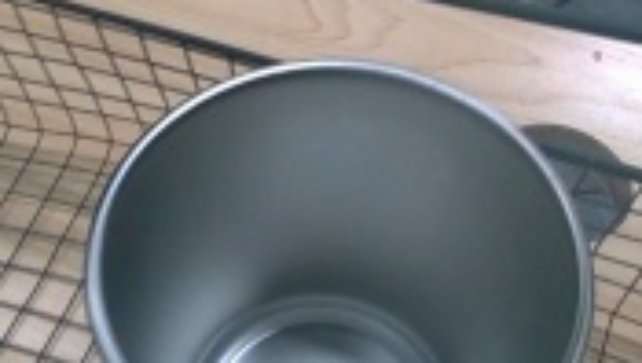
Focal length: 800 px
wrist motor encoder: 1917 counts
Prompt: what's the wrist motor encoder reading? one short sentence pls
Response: The wrist motor encoder reads 1917 counts.

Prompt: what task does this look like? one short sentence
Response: It looks like a metal cup is being picked from or placed in a wire basket, but one frame doesn't show which.

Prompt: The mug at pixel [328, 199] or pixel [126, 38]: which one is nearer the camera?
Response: mug at pixel [328, 199]

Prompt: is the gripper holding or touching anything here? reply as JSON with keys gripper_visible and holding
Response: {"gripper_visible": false, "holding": "unclear"}

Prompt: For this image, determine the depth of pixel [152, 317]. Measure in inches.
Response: 6

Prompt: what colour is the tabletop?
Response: light tan, wood grain

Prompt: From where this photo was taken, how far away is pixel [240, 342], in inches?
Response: 8

